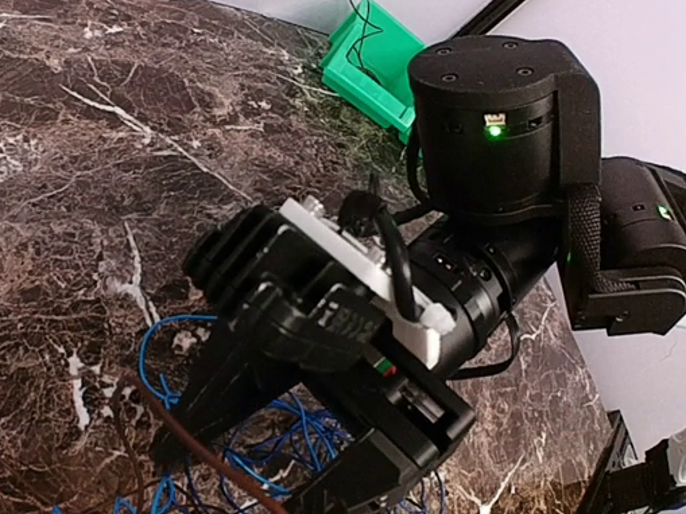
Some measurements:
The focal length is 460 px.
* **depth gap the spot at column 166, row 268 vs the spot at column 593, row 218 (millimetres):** 100
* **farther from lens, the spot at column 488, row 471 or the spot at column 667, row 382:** spot at column 667, row 382
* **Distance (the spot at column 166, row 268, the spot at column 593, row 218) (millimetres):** 232
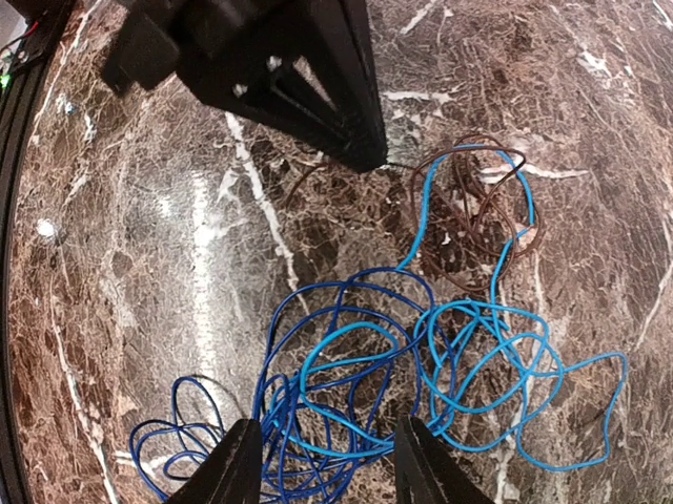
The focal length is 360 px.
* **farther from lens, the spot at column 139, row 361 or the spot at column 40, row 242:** spot at column 40, row 242
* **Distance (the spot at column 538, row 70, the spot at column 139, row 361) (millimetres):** 304
